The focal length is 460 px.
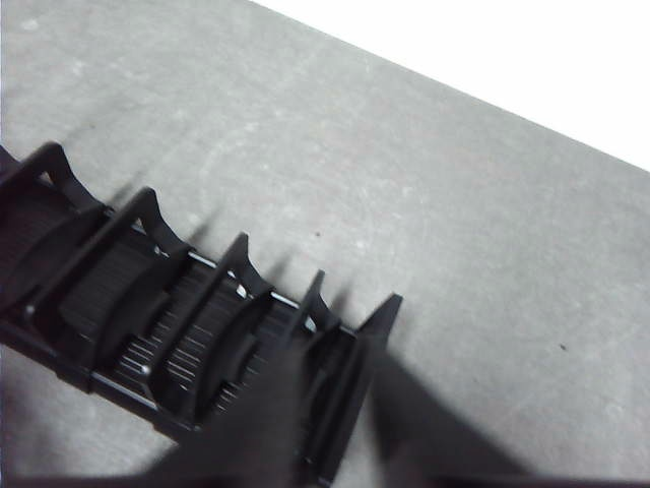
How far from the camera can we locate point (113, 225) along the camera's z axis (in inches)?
10.73

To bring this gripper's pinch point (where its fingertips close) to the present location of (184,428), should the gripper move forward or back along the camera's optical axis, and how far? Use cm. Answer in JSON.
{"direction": "forward", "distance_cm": 14.9}

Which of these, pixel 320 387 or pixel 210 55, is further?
pixel 210 55

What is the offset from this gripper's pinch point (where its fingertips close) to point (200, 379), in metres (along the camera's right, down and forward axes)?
(-0.081, 0.053, 0.153)

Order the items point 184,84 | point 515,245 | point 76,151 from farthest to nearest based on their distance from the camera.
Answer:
point 184,84, point 515,245, point 76,151

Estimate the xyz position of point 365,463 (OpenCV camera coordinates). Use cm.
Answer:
(2.1, 14.4, 30.0)

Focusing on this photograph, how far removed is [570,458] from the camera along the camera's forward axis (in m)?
0.329

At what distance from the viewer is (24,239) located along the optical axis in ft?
0.932

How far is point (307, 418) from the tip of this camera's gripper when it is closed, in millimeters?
189

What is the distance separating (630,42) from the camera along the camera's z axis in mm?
455

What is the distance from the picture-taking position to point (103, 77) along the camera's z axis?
452 mm

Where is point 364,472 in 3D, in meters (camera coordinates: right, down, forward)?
(0.020, 0.148, 0.297)

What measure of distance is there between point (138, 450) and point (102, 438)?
0.076 ft

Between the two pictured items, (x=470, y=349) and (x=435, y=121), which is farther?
(x=435, y=121)

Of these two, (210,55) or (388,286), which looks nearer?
(388,286)

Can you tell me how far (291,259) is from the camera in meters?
0.378

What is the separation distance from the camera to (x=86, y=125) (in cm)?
41.3

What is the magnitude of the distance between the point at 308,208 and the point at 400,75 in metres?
0.249

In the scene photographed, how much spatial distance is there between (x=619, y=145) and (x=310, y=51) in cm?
38.0

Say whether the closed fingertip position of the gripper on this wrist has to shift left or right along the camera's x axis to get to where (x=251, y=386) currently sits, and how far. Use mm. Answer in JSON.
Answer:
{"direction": "left", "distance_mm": 18}

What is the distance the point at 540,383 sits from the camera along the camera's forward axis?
1.175 ft

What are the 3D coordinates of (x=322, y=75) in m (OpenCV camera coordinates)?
(-0.012, -0.192, 0.528)

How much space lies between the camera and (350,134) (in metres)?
0.481

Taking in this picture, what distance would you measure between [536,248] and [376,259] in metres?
0.163

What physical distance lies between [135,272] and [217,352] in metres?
0.082

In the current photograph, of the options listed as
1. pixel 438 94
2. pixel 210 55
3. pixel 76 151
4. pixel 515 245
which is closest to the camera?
pixel 76 151

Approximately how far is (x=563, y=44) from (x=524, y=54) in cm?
3.9
